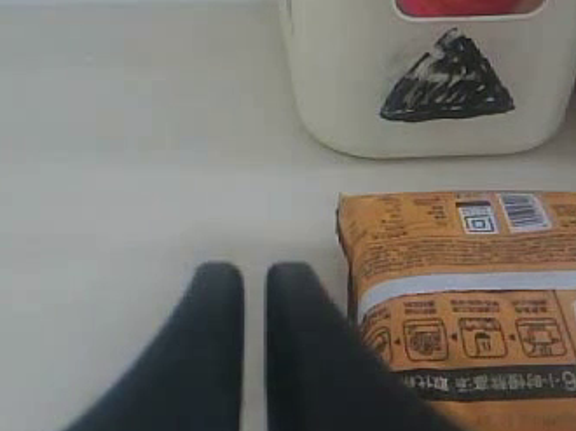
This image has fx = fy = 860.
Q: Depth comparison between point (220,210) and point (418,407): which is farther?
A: Point (220,210)
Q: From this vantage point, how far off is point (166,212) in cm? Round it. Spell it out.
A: Forty-five centimetres
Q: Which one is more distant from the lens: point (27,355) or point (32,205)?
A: Point (32,205)
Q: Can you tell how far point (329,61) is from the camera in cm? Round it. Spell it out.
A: Forty-five centimetres
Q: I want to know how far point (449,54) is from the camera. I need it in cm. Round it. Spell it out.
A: Forty-four centimetres
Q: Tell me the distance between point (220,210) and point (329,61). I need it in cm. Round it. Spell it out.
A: Ten centimetres
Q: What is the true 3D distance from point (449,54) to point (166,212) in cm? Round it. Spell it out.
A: Seventeen centimetres
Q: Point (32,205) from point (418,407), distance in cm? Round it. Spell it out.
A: Forty centimetres
